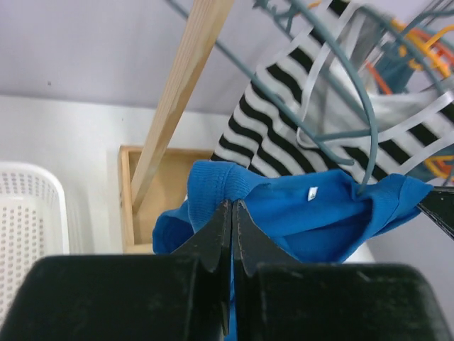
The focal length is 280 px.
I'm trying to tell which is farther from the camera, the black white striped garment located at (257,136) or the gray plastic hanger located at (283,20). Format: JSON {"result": "black white striped garment"}
